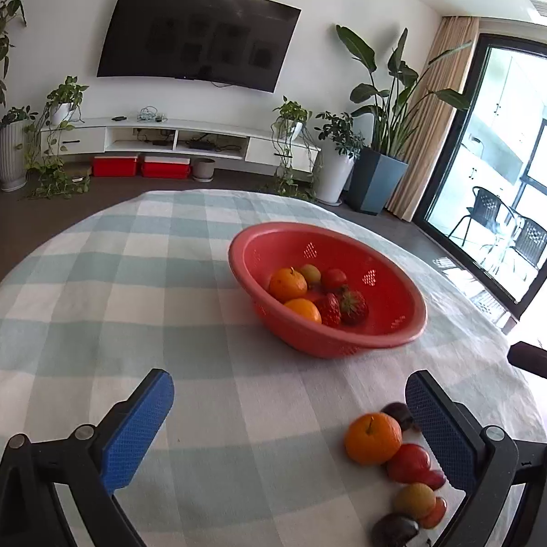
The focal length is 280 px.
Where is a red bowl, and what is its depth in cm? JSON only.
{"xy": [260, 249], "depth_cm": 29.9}
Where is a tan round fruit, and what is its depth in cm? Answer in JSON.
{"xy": [415, 499], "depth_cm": 13.6}
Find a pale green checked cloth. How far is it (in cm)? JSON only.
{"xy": [247, 495], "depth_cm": 13.9}
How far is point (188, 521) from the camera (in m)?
0.114
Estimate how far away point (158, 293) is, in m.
0.254
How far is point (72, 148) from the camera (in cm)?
125.0
